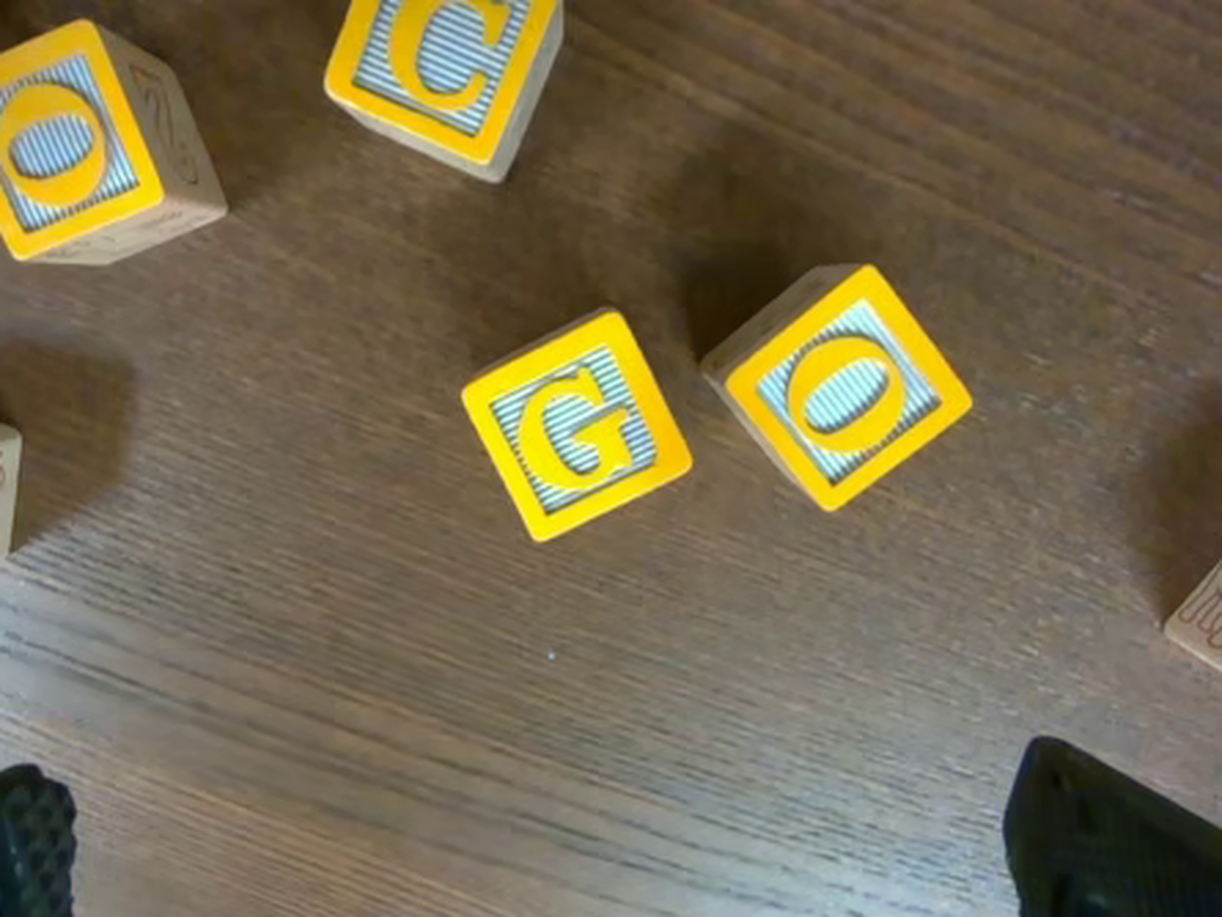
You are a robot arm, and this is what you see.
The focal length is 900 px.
> Do you know how wide the yellow block at (569, 410) is? Tell me briefly.
Just about 3.0 centimeters.
> What is the distance between the camera and the yellow block at (569, 410)? Tell me briefly.
Looks like 15.1 centimeters.
